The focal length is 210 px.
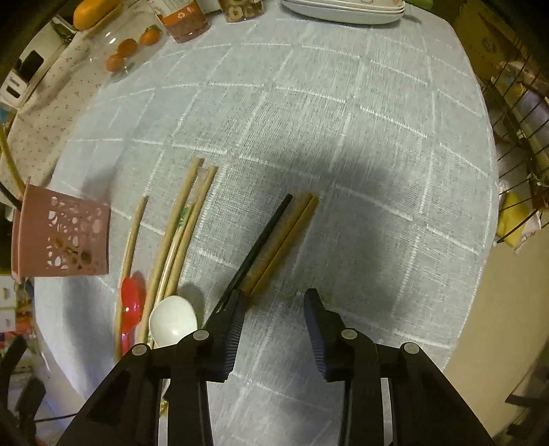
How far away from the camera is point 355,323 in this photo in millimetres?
118

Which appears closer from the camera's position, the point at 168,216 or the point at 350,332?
the point at 350,332

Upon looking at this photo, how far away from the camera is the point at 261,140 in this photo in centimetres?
13.9

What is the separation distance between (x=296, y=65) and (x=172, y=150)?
0.134 m

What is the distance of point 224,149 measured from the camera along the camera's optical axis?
14.4 cm

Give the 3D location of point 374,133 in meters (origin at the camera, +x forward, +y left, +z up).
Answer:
(0.126, -0.071, 0.077)

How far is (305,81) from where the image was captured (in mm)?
138

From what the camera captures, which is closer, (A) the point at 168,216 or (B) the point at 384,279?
(B) the point at 384,279

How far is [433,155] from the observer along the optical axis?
0.382 feet

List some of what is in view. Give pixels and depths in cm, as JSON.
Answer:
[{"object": "black chopstick", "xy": [261, 240], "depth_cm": 13.1}]

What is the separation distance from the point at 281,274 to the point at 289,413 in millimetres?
107

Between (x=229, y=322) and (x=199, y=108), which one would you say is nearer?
(x=229, y=322)

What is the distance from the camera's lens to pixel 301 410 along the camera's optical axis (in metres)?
0.117

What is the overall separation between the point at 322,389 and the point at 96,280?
23.0 centimetres

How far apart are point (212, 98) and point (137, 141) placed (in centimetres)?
8.9

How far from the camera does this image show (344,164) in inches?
5.04

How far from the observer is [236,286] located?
132 mm

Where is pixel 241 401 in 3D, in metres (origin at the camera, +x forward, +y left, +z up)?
(0.125, 0.026, -0.120)
